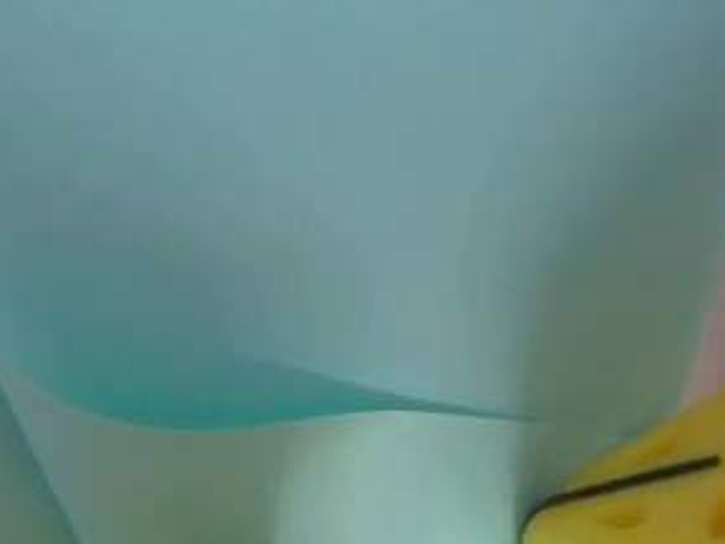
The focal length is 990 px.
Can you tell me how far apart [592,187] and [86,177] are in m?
0.057

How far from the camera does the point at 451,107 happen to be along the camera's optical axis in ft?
0.308

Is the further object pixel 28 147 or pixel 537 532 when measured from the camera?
pixel 537 532

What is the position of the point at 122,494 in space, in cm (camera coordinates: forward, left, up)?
(8.1, 2.0, -1.9)

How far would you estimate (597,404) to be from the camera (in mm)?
117

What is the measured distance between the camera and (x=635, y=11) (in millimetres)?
107

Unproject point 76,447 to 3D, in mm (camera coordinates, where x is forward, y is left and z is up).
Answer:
(77, 23, -14)

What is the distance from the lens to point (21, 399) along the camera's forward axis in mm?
73

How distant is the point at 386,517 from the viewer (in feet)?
0.331

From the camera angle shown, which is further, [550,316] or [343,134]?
[550,316]

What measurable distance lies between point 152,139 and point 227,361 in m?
0.020

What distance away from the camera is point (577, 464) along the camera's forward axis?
0.385ft

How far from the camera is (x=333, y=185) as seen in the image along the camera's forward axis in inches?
3.44

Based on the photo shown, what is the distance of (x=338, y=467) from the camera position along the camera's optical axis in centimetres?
9.5

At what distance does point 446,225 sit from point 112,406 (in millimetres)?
37

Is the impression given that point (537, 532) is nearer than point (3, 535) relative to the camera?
No

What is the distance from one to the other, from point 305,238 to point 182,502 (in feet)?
0.083

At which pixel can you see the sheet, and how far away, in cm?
[401,46], 8.9 cm
